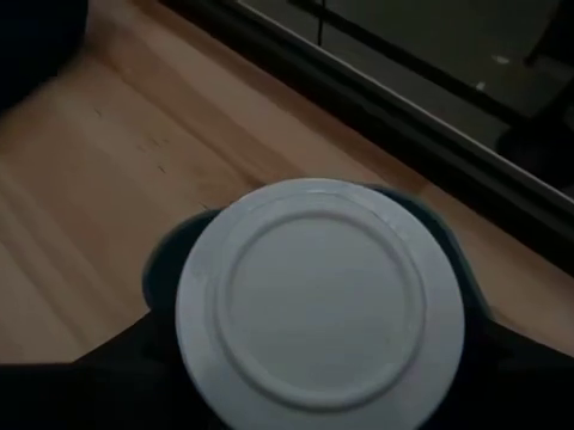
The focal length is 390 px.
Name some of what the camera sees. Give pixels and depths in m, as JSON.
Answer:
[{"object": "lid", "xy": [185, 348], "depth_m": 0.063}, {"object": "white-lidded spice jar", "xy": [322, 300], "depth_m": 0.065}]

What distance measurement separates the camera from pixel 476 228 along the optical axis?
197mm

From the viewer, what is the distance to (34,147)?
22.1 centimetres

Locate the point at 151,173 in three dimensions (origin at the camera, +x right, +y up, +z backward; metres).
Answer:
(-0.075, 0.023, -0.213)

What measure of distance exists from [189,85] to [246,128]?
52 millimetres

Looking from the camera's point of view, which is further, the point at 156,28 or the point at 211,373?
the point at 156,28

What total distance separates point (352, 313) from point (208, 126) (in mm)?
188

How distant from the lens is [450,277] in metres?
0.068

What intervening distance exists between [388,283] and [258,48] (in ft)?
0.711

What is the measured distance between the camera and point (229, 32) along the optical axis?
0.257 metres

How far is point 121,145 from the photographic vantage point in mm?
222

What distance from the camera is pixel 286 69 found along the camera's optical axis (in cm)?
23.9

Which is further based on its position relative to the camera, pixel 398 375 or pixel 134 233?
pixel 134 233

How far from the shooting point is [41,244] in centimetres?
19.2

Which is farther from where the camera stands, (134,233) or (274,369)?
(134,233)

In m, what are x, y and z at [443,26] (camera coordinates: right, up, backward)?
(0.603, 0.730, -1.533)

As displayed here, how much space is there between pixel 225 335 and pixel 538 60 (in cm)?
176.1

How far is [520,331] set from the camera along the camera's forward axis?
17.3cm
